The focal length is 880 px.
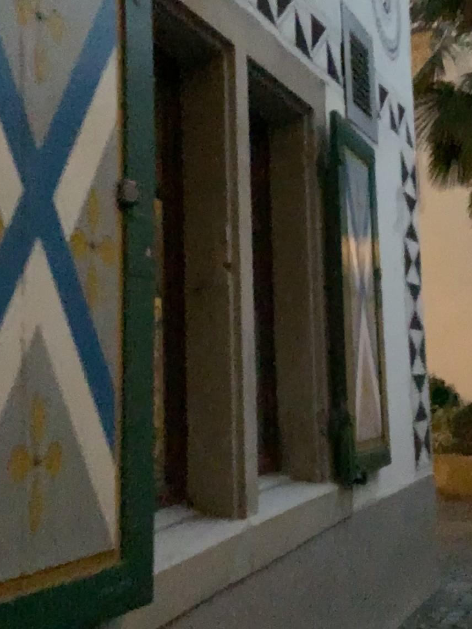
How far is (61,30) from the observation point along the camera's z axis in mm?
1775

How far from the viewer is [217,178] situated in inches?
112

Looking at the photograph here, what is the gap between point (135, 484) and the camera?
6.33 ft

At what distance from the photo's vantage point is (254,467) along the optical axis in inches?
126

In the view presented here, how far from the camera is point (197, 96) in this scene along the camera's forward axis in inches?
114

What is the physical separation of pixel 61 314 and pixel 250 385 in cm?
121

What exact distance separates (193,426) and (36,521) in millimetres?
1226

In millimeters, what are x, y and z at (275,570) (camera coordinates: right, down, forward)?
(130, 838, 2924)

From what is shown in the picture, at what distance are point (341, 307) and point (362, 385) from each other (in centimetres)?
39

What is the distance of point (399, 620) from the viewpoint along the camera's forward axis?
4.13 metres

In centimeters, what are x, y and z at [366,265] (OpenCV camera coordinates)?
(61, -23, 409)

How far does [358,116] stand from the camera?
14.0 ft

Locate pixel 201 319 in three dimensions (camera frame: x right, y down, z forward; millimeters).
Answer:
(-112, 15, 2852)

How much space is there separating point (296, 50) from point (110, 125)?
5.81 feet

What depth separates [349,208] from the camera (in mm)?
4009

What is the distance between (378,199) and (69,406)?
9.60 ft

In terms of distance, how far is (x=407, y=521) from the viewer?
4.61 meters
